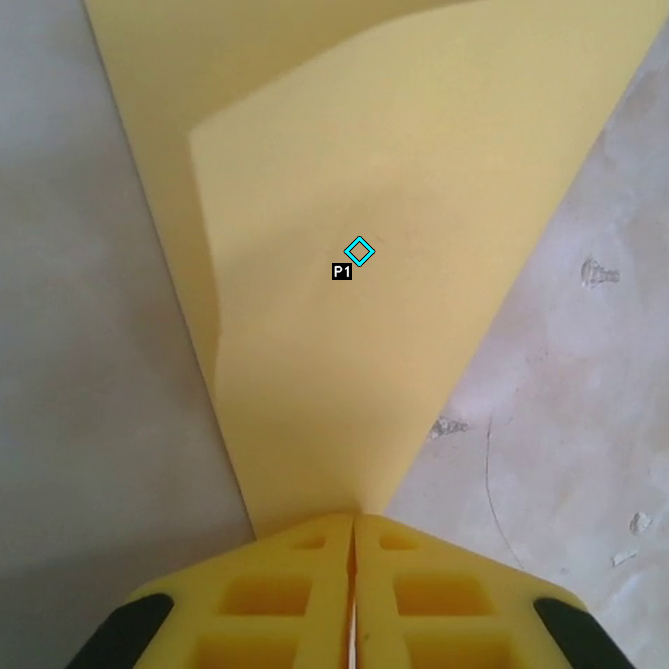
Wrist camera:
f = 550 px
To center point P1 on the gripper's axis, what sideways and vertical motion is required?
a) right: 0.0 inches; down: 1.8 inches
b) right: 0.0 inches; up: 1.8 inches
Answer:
b) right: 0.0 inches; up: 1.8 inches
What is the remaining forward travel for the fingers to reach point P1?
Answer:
0.6 inches
